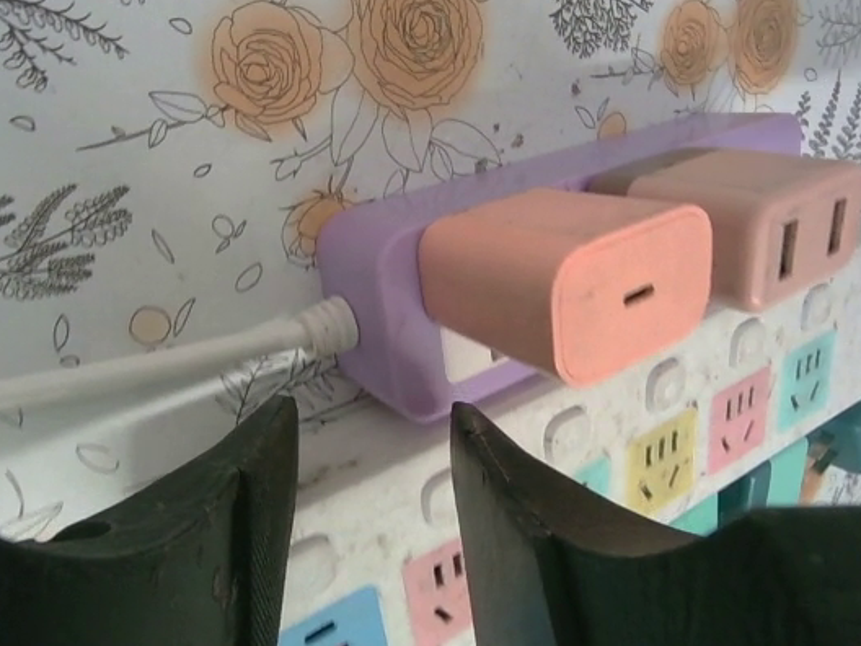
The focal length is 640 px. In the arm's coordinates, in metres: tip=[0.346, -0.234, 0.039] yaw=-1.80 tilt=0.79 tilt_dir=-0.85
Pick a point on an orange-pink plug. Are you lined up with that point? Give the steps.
Orange-pink plug: at (586, 283)
Going straight down, the gripper lands at: (319, 377)
Offset right in the picture: about 0.016 m
Offset up in the picture: about 0.036 m
Picture right, in the arm's axes = (cos(yaw), sin(yaw)) = (cos(-1.80), sin(-1.80)) = (-0.227, -0.974)
Picture up, in the arm's axes = (-sin(yaw), cos(yaw)) = (0.974, -0.227)
Move = offset right * picture right + offset up * picture up = 0.016 * (-0.227, -0.974) + 0.036 * (0.974, -0.227) = (0.031, -0.024) m
Goal = tip + move = (0.346, -0.234) + (0.031, -0.024) = (0.377, -0.258) m
Distance to move = sqrt(0.031^2 + (-0.024)^2) = 0.039 m
Lined up (within 0.02 m)? 0.039 >= 0.02, so no
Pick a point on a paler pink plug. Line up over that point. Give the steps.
Paler pink plug: at (763, 225)
Going straight down, the gripper lands at: (319, 377)
Offset right in the picture: about 0.060 m
Offset up in the picture: about 0.044 m
Picture right, in the arm's axes = (cos(yaw), sin(yaw)) = (cos(-1.80), sin(-1.80)) = (-0.227, -0.974)
Picture up, in the arm's axes = (-sin(yaw), cos(yaw)) = (0.974, -0.227)
Move = offset right * picture right + offset up * picture up = 0.060 * (-0.227, -0.974) + 0.044 * (0.974, -0.227) = (0.029, -0.068) m
Goal = tip + move = (0.346, -0.234) + (0.029, -0.068) = (0.375, -0.302) m
Distance to move = sqrt(0.029^2 + (-0.068)^2) = 0.074 m
Lined up before moving (within 0.02 m)? 0.074 >= 0.02, so no
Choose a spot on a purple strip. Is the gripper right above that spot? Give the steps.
Purple strip: at (380, 289)
Going straight down, the gripper lands at: (319, 377)
Offset right in the picture: about 0.000 m
Offset up in the picture: about 0.029 m
Picture right, in the arm's axes = (cos(yaw), sin(yaw)) = (cos(-1.80), sin(-1.80)) = (-0.227, -0.974)
Picture up, in the arm's axes = (-sin(yaw), cos(yaw)) = (0.974, -0.227)
Move = offset right * picture right + offset up * picture up = 0.000 * (-0.227, -0.974) + 0.029 * (0.974, -0.227) = (0.028, -0.007) m
Goal = tip + move = (0.346, -0.234) + (0.028, -0.007) = (0.374, -0.241) m
Distance to move = sqrt(0.028^2 + (-0.007)^2) = 0.029 m
Lined up (within 0.02 m)? 0.029 >= 0.02, so no
